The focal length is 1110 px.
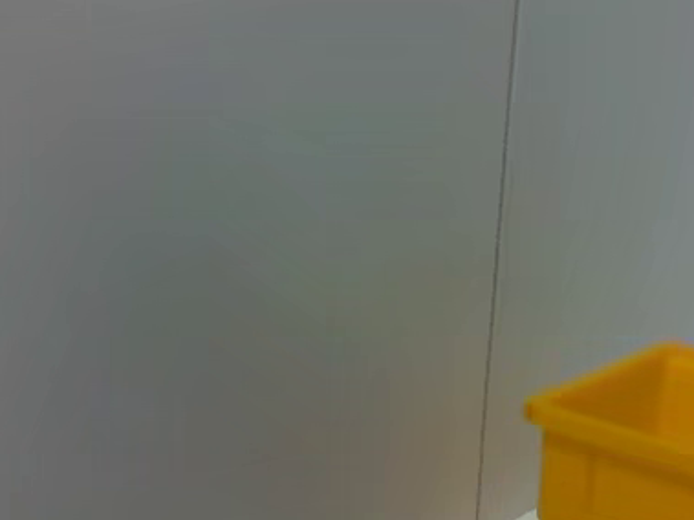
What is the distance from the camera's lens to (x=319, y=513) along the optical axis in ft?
1.709

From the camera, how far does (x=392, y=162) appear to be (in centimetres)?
51.6

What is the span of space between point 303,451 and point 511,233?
0.577 ft

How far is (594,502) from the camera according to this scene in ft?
1.620

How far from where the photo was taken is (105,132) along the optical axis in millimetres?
394

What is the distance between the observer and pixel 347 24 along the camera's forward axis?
47.7 centimetres

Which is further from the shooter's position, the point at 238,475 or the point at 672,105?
the point at 672,105

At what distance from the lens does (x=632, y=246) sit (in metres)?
0.706

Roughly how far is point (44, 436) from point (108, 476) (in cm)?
3.6

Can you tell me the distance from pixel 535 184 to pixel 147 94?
27.0 cm

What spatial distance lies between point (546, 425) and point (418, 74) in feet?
0.558

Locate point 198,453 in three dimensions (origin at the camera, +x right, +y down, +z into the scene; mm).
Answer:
(-61, 80, 456)

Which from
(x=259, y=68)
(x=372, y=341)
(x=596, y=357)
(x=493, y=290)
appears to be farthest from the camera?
(x=596, y=357)

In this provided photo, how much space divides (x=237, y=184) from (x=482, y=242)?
179 millimetres

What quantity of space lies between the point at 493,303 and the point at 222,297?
197 millimetres

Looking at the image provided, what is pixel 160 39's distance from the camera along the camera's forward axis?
405 mm

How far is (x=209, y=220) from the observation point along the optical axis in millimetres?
438

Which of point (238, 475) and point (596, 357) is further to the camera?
point (596, 357)

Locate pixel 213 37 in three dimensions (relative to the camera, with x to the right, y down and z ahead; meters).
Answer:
(-0.050, -0.084, 0.424)

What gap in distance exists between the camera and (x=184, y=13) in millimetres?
411

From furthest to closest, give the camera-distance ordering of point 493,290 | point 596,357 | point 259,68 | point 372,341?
point 596,357 > point 493,290 > point 372,341 > point 259,68

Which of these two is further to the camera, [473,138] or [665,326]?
[665,326]

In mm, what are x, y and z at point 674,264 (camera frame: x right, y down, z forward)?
(219, 3, 757)
